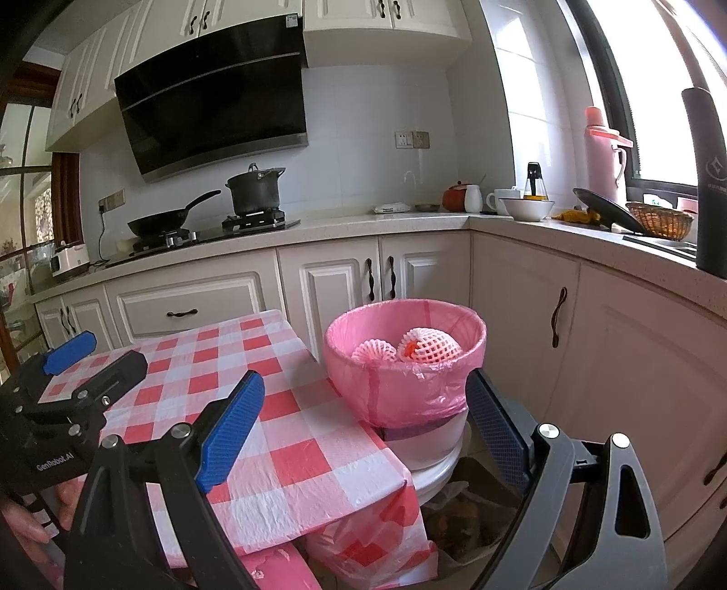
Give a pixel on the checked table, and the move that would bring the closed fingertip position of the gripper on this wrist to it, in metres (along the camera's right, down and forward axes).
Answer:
(303, 448), offset (-0.073, 0.134, 0.154)

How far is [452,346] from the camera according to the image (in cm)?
38.6

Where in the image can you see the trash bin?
(405, 363)

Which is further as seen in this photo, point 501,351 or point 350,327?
point 501,351

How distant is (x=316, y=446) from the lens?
286 millimetres

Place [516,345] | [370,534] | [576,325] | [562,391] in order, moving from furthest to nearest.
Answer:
[516,345], [562,391], [576,325], [370,534]

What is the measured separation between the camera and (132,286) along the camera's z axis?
73.4 centimetres

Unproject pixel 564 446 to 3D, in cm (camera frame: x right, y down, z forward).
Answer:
(6.0, 4.4, 6.0)

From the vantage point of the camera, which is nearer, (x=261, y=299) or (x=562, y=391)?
(x=562, y=391)

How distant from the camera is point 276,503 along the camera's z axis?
20.9 cm

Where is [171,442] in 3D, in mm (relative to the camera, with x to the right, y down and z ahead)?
(-62, 46, 65)

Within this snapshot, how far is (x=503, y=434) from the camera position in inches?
3.06

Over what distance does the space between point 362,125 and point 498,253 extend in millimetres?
950

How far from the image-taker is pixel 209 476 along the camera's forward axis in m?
0.064

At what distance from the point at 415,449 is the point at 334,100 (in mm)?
1432

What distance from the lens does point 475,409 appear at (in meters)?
0.102

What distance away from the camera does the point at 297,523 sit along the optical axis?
0.619 feet

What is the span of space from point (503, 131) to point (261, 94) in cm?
98.4

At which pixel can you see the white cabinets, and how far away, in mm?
(336, 282), 826 mm

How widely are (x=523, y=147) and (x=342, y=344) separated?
949 mm
